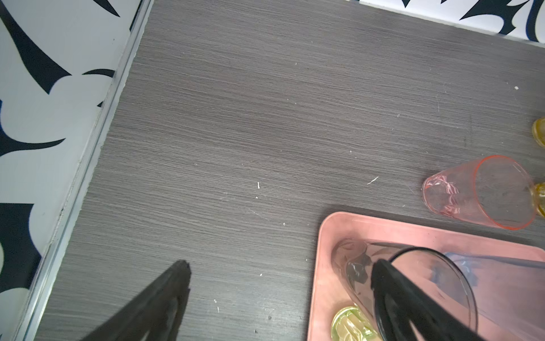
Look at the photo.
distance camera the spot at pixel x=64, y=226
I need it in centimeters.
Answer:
30.5 centimeters
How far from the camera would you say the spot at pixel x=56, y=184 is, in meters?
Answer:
0.303 meters
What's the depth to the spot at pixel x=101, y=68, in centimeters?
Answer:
34.2 centimeters
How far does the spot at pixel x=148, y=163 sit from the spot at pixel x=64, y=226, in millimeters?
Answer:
172 millimeters
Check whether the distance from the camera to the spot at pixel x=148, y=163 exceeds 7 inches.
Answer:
yep
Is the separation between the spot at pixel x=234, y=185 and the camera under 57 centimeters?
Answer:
yep
